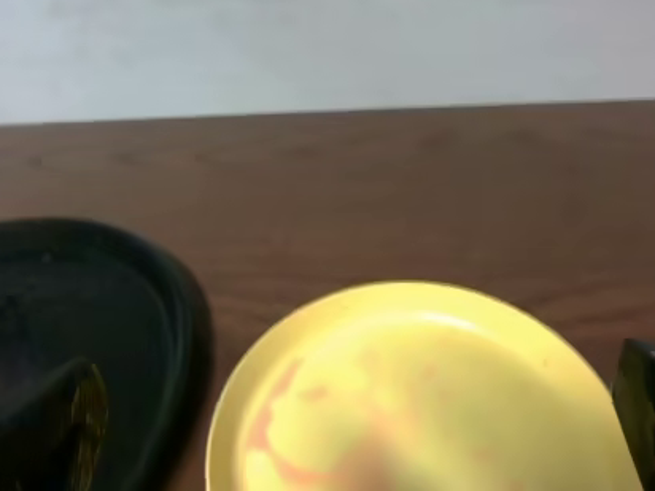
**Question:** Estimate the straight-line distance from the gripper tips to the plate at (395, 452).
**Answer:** Distance is 0.170 m.

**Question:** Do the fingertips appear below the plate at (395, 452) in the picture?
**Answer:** No.

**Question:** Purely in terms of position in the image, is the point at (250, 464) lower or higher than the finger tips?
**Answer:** In the image, the point at (250, 464) appears lower than the finger tips.

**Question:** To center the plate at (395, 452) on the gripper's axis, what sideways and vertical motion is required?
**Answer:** You'd move 0.024 m to the right and 0.136 m down.

